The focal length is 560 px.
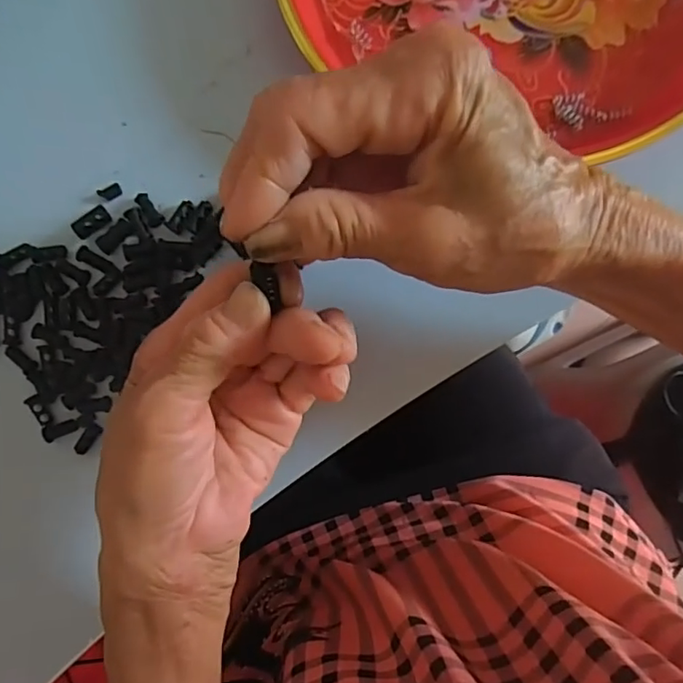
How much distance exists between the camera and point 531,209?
0.549 feet

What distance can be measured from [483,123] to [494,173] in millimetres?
14

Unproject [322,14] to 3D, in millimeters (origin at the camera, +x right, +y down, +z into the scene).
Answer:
(-10, -149, 275)

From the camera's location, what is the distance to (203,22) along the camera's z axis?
281mm

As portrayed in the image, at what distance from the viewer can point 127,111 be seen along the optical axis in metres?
0.279

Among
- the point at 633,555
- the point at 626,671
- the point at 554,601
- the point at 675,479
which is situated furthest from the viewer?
the point at 675,479

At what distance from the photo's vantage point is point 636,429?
26.37 inches

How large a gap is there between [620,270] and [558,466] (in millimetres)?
276

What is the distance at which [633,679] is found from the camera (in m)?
0.194

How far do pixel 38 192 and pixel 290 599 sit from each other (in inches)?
11.43

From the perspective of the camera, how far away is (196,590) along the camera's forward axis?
0.207 m

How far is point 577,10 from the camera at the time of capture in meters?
0.273

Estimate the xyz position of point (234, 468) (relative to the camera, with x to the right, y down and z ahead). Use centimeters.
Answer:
(-4.1, 4.9, 20.9)

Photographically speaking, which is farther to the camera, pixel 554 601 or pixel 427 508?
pixel 427 508

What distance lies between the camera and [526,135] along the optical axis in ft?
0.557

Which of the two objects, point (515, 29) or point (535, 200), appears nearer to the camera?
point (535, 200)

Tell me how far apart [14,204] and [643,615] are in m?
0.357

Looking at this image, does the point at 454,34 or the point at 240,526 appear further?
the point at 240,526

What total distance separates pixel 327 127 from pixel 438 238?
0.044 meters

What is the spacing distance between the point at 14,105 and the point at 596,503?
0.429m

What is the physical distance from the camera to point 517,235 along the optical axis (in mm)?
170

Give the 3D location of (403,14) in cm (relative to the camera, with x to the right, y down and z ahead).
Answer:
(2.7, -14.9, 27.6)

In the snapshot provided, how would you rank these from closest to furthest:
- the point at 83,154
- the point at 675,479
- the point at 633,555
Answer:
1. the point at 83,154
2. the point at 633,555
3. the point at 675,479
